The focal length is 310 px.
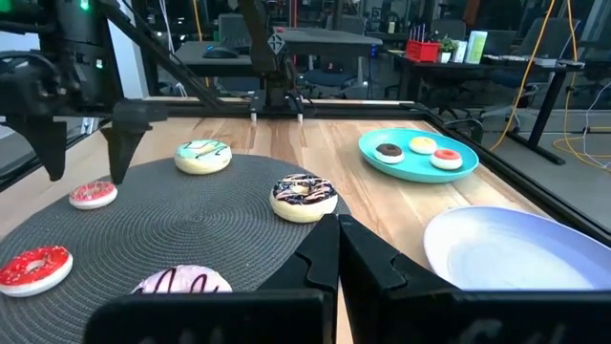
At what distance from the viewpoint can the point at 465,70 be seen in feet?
8.195

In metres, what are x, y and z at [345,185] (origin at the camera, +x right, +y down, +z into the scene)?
(0.051, 0.018, 0.469)

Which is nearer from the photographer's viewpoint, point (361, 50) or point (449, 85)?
point (361, 50)

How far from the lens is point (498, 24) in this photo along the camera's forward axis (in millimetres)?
3236

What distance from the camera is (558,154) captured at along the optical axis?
2663mm

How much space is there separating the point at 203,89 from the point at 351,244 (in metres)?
0.787

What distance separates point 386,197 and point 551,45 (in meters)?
3.203

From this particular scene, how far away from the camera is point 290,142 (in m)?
0.618

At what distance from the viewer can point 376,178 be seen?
49.5 centimetres

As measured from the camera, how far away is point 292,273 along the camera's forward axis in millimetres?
64

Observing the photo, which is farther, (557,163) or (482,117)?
(482,117)

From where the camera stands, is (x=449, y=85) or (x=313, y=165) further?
(x=449, y=85)

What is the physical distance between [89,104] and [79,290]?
0.197 m

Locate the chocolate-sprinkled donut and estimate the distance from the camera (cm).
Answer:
[305, 195], 38.0 cm

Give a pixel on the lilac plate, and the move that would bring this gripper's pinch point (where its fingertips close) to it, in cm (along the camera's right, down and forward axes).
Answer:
[525,253], offset (22.9, 7.0, 23.3)

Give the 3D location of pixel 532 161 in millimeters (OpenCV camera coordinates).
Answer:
(1816, -101, 2514)

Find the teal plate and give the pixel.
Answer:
(418, 164)

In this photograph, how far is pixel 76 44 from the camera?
32.6cm

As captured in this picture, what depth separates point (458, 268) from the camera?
31.9 cm
